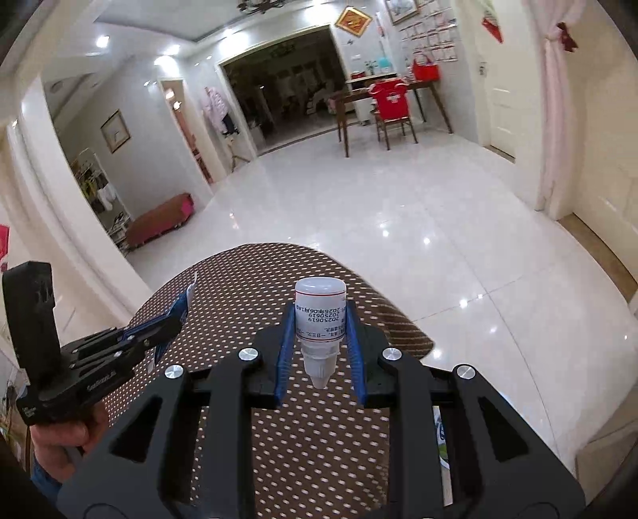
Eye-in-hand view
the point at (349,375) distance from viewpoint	22 cm
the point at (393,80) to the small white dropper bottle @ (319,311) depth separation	200 cm
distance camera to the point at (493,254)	106 cm
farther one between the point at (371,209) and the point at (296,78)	the point at (296,78)
